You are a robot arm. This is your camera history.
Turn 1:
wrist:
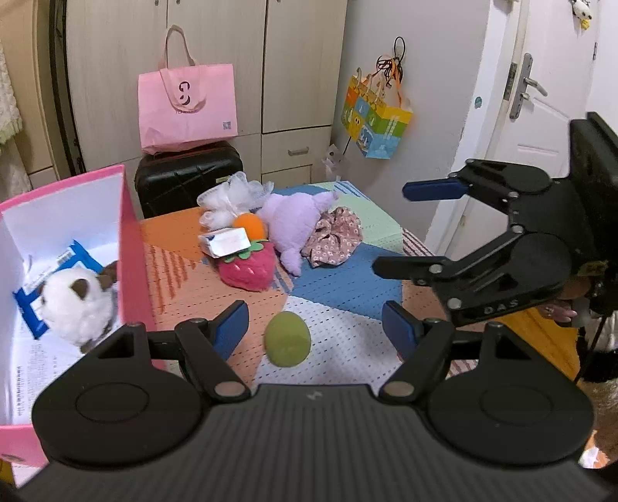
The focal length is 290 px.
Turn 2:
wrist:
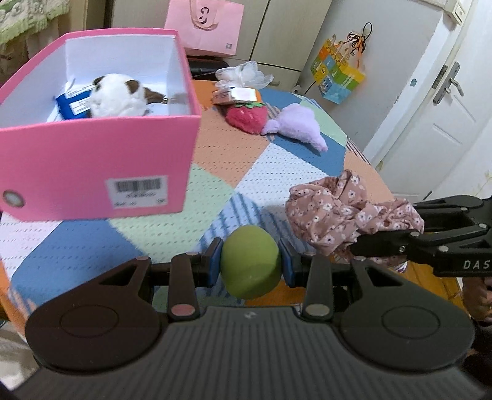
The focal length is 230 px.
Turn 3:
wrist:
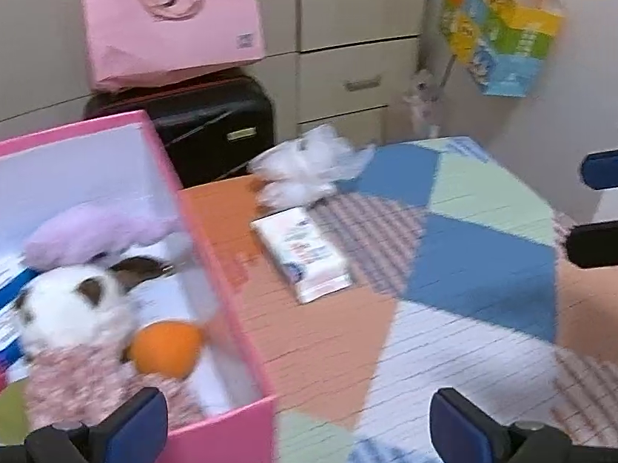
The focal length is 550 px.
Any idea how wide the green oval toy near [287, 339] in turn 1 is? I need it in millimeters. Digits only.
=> 44
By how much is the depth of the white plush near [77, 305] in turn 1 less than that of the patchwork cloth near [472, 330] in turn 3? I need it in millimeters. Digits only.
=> 208
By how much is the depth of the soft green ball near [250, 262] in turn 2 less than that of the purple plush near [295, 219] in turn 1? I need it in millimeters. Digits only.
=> 211
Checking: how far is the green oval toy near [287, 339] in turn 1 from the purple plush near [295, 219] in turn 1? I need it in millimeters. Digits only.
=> 143
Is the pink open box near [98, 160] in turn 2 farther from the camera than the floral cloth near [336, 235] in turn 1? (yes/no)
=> No.
